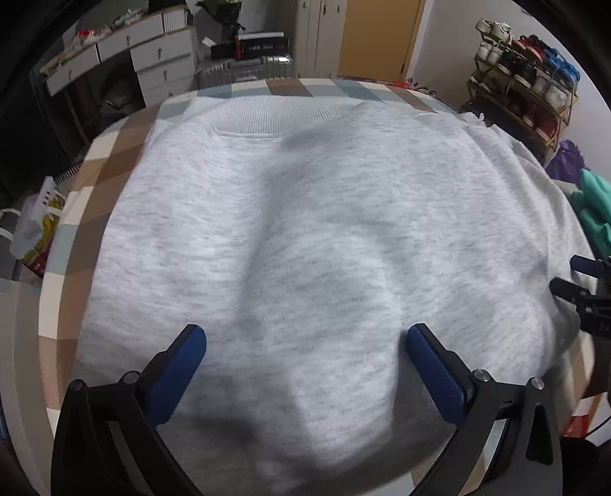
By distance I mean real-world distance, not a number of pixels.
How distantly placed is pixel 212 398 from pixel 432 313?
4.39 inches

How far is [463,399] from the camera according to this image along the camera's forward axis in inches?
2.11

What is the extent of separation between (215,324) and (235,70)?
1.080m

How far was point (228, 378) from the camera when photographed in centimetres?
8.9

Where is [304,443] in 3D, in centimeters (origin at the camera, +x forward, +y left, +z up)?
(7.4, 0.0, -7.2)

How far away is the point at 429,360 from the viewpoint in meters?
0.079

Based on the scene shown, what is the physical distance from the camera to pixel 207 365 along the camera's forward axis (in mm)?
92

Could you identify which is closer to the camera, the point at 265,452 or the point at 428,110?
the point at 265,452

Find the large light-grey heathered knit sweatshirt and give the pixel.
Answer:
[313, 237]

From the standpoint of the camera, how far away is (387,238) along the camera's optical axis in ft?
0.358

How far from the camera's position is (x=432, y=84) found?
1269 mm

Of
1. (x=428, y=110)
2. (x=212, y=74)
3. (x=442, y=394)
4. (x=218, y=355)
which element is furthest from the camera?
(x=212, y=74)

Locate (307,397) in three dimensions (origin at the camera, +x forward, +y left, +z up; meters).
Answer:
(0.080, 0.000, -0.052)

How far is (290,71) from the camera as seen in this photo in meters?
0.800

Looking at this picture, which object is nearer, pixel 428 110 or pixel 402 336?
pixel 402 336

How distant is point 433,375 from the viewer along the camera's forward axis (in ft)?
0.243

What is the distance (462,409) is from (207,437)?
0.101 meters

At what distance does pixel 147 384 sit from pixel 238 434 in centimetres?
4.6
